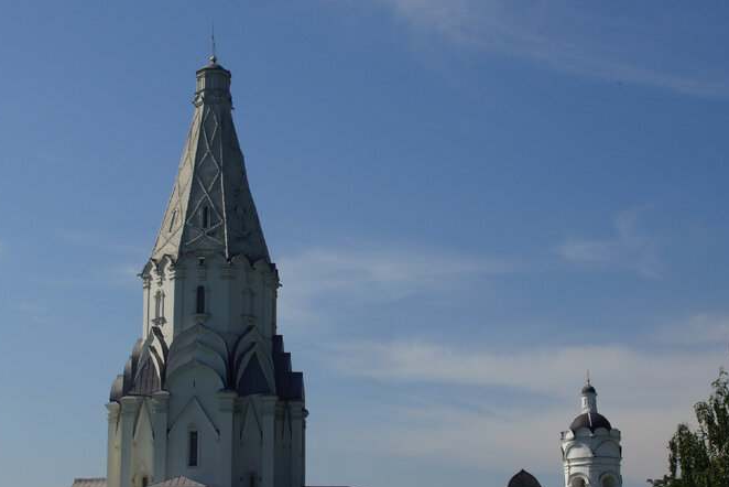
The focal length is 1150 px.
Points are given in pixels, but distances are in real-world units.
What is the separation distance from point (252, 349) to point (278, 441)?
499 cm

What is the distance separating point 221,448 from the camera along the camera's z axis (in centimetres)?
5491

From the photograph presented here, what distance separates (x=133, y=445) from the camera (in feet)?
183

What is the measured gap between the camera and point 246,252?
5987cm

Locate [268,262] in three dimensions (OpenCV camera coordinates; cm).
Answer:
(-508, 103, 6080)

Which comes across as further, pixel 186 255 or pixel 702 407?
pixel 186 255

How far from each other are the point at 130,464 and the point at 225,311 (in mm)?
8869

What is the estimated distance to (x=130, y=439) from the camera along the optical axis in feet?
183

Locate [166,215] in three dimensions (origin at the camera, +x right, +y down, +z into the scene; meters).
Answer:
(-10.50, -1.47, 61.46)

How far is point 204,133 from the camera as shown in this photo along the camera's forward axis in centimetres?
6240

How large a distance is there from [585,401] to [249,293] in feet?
62.5

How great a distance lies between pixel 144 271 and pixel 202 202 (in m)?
4.69

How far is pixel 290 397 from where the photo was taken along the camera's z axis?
60.1 m

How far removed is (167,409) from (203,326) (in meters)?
4.42

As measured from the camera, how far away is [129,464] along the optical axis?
55569 millimetres

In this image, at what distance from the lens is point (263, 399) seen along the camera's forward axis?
56.7 meters

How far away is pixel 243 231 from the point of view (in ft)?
199

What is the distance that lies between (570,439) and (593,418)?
161cm

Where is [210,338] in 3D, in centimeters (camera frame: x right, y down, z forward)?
(-760, 472, 5681)

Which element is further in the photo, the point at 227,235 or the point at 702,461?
the point at 227,235
